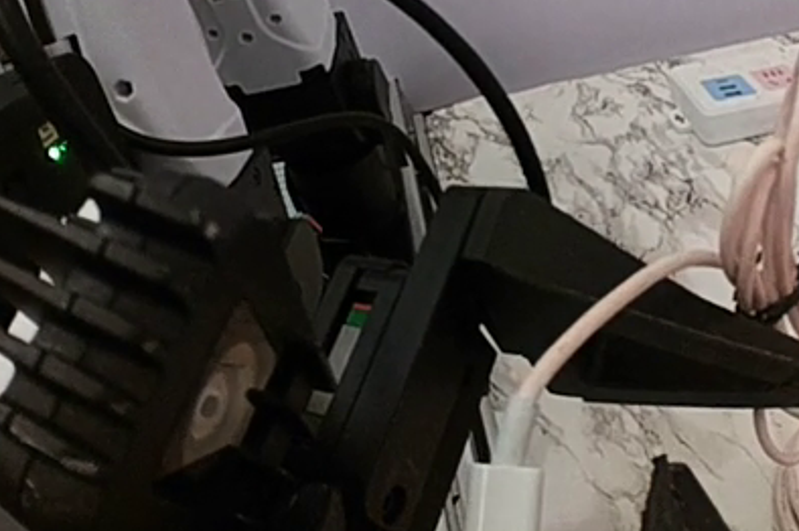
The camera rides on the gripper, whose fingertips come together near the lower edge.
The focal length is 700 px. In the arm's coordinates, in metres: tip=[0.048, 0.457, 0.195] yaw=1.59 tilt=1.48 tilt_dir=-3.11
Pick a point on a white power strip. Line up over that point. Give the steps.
White power strip: at (731, 92)
Going straight down, the gripper lands: below the image
Error right in the image ≈ 0.170 m
Error up in the image ≈ 0.383 m
Image right, in the arm's axes = (cos(yaw), sin(yaw)) = (cos(1.59), sin(1.59)) = (-0.019, 1.000)
Image up, in the arm's axes = (-sin(yaw), cos(yaw)) = (-1.000, -0.019)
Move = error right × image right + error up × image up = 0.170 × (-0.019, 1.000) + 0.383 × (-1.000, -0.019) = (-0.386, 0.163) m
Target = tip + move = (0.048, 0.457) + (-0.386, 0.163) = (-0.338, 0.620) m
Distance to move = √((-0.386)² + 0.163²) = 0.419 m
Lined up before moving (within 0.02 m)? 0.419 ≥ 0.02, so no
